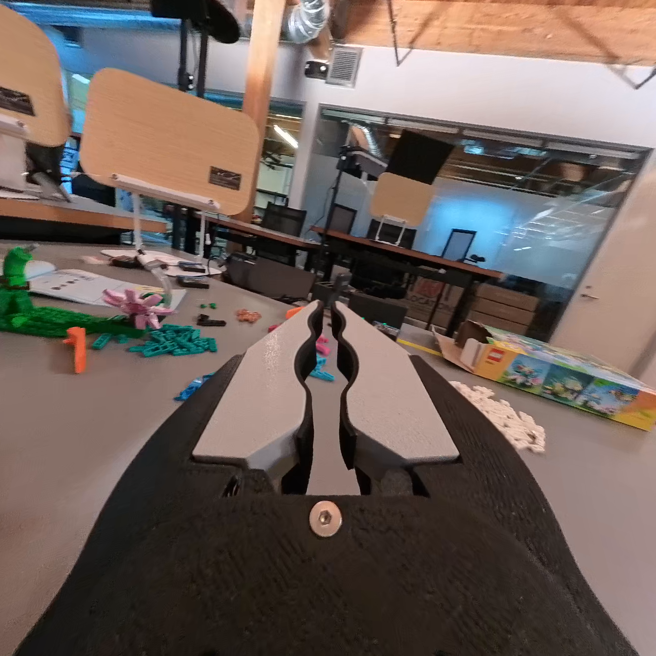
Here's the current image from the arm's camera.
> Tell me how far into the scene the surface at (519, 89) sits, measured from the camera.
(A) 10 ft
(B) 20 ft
(A) 10 ft
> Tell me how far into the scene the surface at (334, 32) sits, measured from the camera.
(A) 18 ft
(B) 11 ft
(B) 11 ft
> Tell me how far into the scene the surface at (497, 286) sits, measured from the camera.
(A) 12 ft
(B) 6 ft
(A) 12 ft
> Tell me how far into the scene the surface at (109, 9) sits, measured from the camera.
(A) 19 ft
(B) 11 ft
(B) 11 ft
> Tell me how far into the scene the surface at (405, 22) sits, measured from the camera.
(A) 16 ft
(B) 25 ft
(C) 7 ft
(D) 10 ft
(D) 10 ft
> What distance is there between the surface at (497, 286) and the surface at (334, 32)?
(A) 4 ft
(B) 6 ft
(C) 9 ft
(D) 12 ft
(D) 12 ft
